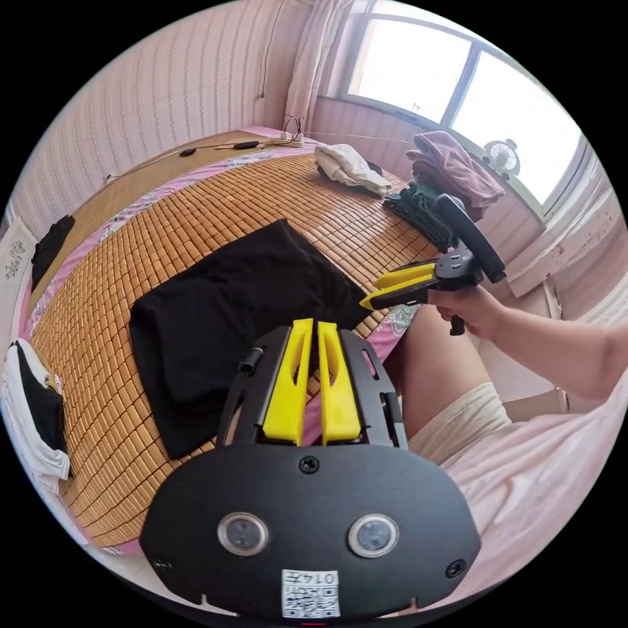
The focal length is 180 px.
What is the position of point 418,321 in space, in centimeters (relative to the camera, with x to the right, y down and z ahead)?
(23.9, 0.3, 39.0)

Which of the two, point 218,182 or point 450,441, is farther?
point 218,182

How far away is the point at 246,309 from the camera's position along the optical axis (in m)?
0.296

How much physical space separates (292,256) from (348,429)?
32.9 cm

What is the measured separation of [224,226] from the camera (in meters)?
0.407

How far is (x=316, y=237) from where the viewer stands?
1.397 ft

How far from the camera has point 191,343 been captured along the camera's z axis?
0.254m

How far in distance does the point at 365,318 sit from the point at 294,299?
138mm

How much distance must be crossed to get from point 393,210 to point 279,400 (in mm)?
691

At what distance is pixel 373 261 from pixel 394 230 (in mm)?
192

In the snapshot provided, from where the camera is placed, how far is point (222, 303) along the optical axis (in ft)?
0.958

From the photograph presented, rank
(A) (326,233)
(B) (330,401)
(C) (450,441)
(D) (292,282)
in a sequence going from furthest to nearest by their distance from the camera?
(A) (326,233)
(D) (292,282)
(C) (450,441)
(B) (330,401)

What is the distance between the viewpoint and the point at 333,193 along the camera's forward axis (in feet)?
1.791

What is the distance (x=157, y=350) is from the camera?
0.244 meters

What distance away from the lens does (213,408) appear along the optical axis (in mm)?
228

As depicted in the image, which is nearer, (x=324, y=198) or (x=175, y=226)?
(x=175, y=226)

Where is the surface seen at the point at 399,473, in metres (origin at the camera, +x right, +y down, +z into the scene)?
(0.026, 0.048, 0.042)

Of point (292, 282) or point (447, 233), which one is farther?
point (447, 233)

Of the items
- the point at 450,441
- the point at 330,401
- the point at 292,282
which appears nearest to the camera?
the point at 330,401

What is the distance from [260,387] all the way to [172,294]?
1.091ft

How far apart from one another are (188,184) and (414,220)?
84.3 centimetres

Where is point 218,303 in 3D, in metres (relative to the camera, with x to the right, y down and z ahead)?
(-0.171, -0.030, 0.291)

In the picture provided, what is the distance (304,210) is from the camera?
47.4 centimetres
